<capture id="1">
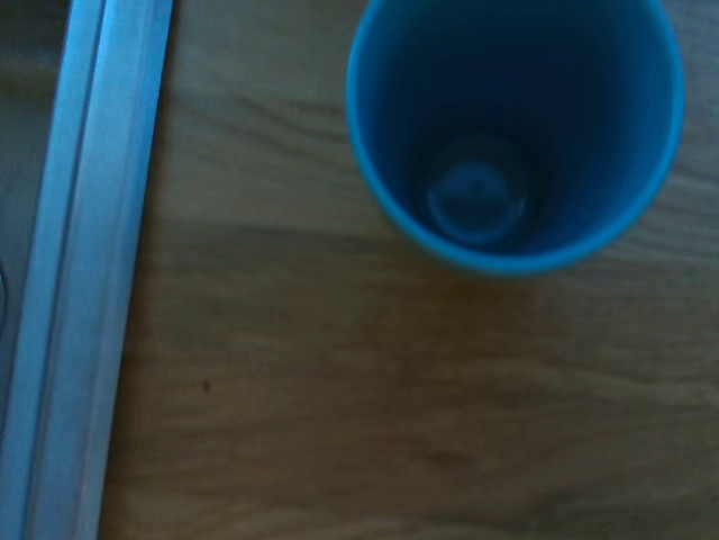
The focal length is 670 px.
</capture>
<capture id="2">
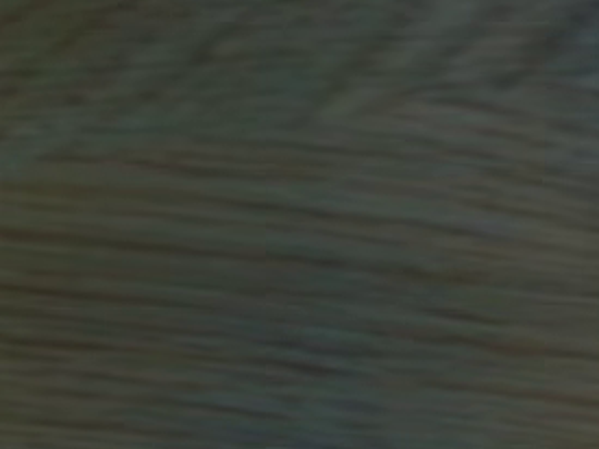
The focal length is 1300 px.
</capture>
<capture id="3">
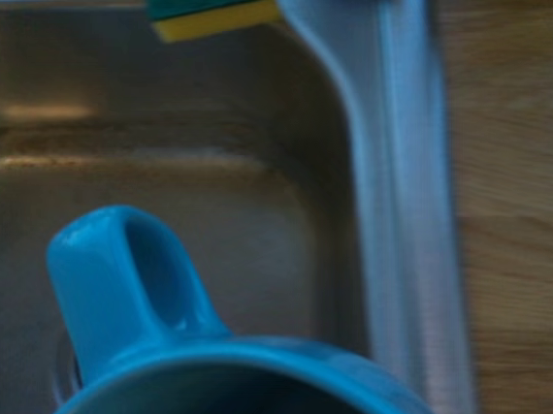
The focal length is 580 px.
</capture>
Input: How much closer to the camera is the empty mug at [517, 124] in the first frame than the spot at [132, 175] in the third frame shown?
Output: 48 millimeters
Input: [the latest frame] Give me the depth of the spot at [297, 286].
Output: 273 millimeters
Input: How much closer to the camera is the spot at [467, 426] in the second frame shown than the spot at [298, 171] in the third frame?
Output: 96 millimeters
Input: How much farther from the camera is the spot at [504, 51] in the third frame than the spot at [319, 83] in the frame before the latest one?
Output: 95 millimeters
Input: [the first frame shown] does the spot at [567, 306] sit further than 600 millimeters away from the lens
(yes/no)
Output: no
